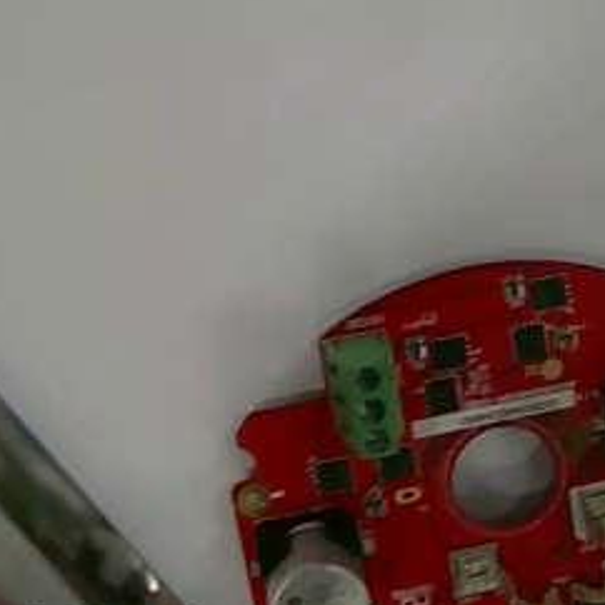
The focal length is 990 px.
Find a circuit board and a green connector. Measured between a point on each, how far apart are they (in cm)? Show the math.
Circuit board: pixel (366, 513), depth ~ 16.4 cm
Green connector: pixel (361, 381), depth ~ 15.6 cm
Gap in the image plane ~ 2.4 cm
Depth gap = 16.4 - 15.6 = 0.8 cm
Straight-line distance = sqrt(gap in the image plane**2 + depth gap**2) = sqrt(2.4**2 + 0.8**2) = 2.5 cm
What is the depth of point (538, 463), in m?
0.168
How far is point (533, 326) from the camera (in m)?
0.162
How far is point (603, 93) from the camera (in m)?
0.157
